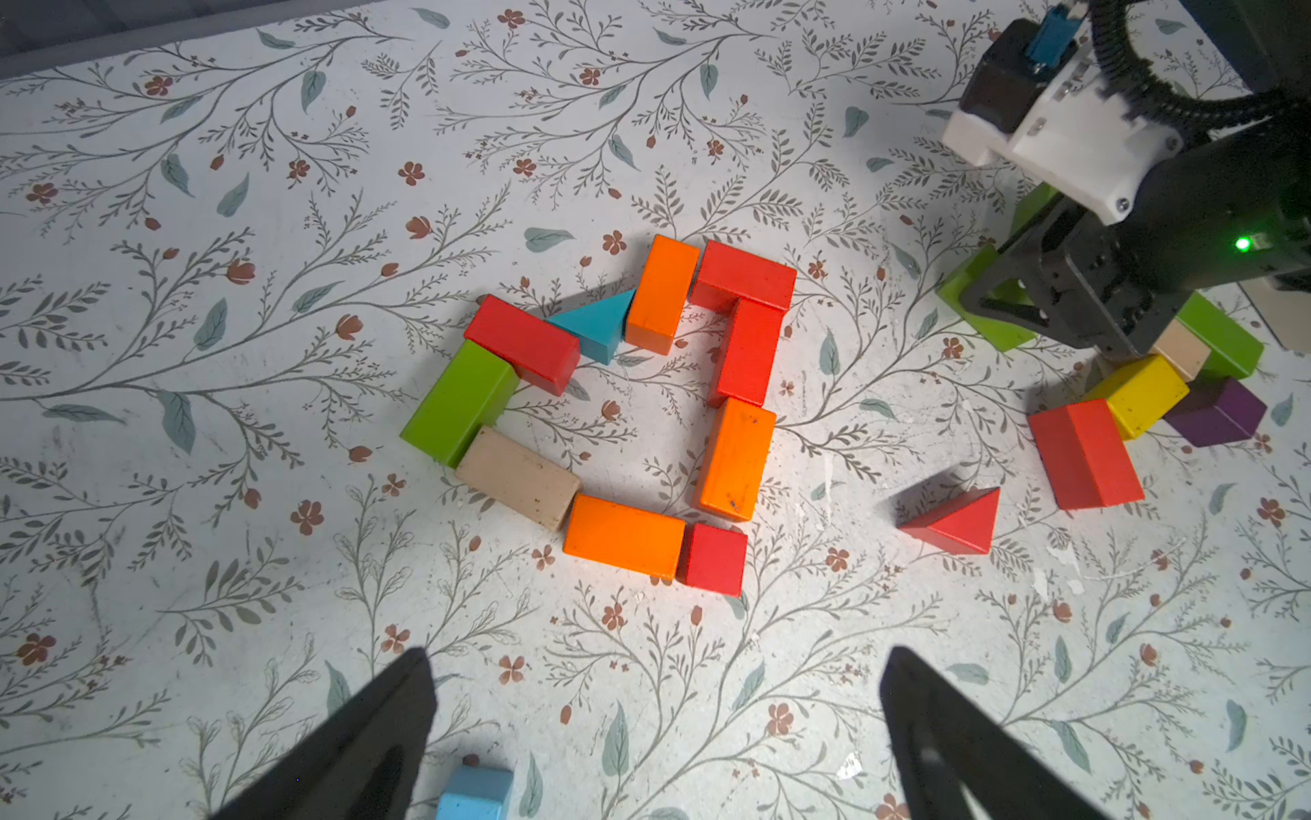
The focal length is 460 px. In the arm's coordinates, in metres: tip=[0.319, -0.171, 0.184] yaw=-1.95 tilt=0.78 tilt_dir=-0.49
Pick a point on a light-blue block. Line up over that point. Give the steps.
Light-blue block: at (594, 322)
Where the gripper would land: (623, 603)
Gap right in the image: about -0.021 m
Gap up in the image: about 0.144 m
Image right, in the arm's axes = (cos(yaw), sin(yaw)) = (cos(-1.95), sin(-1.95)) = (-0.370, -0.929)
Image up, in the arm's axes = (-sin(yaw), cos(yaw)) = (0.929, -0.370)
Move = gap right * image right + gap up * image up = -0.021 * (-0.370, -0.929) + 0.144 * (0.929, -0.370) = (0.142, -0.034) m
Target = tip + move = (0.319, -0.171) + (0.142, -0.034) = (0.461, -0.205) m
Length of the move = sqrt(0.142^2 + (-0.034)^2) = 0.146 m
Lined up already (within 0.02 m)? 0.146 >= 0.02, so no
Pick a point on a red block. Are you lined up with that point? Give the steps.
Red block: at (543, 351)
Where the gripper would land: (623, 603)
Gap right in the image: about -0.048 m
Gap up in the image: about 0.126 m
Image right, in the arm's axes = (cos(yaw), sin(yaw)) = (cos(-1.95), sin(-1.95)) = (-0.370, -0.929)
Image up, in the arm's axes = (-sin(yaw), cos(yaw)) = (0.929, -0.370)
Move = gap right * image right + gap up * image up = -0.048 * (-0.370, -0.929) + 0.126 * (0.929, -0.370) = (0.135, -0.002) m
Target = tip + move = (0.319, -0.171) + (0.135, -0.002) = (0.454, -0.173) m
Length of the move = sqrt(0.135^2 + (-0.002)^2) = 0.135 m
Lined up (within 0.02 m)? 0.135 >= 0.02, so no
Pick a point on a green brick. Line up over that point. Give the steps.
Green brick: at (471, 394)
Where the gripper would land: (623, 603)
Gap right in the image: about -0.084 m
Gap up in the image: about 0.101 m
Image right, in the arm's axes = (cos(yaw), sin(yaw)) = (cos(-1.95), sin(-1.95)) = (-0.370, -0.929)
Image up, in the arm's axes = (-sin(yaw), cos(yaw)) = (0.929, -0.370)
Move = gap right * image right + gap up * image up = -0.084 * (-0.370, -0.929) + 0.101 * (0.929, -0.370) = (0.125, 0.041) m
Target = tip + move = (0.319, -0.171) + (0.125, 0.041) = (0.444, -0.130) m
Length of the move = sqrt(0.125^2 + 0.041^2) = 0.132 m
Lined up already (within 0.02 m)? 0.132 >= 0.02, so no
